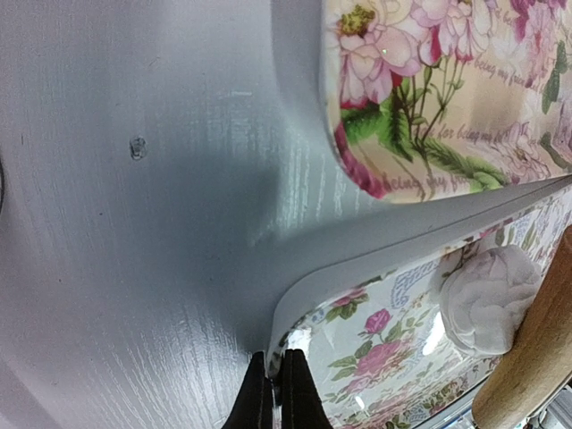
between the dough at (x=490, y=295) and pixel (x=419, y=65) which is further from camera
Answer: The dough at (x=490, y=295).
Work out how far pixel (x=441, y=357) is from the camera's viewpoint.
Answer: 16.4 cm.
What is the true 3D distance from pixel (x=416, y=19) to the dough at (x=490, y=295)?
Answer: 10.2 cm.
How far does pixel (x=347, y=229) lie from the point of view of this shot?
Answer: 8.5 cm.
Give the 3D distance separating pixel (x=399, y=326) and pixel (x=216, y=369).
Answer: 7.7 cm.
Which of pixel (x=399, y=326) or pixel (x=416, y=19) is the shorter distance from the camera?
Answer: Pixel (x=416, y=19).
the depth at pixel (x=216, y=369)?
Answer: 9.4 cm.
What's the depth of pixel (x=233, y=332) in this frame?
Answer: 8.8 cm.
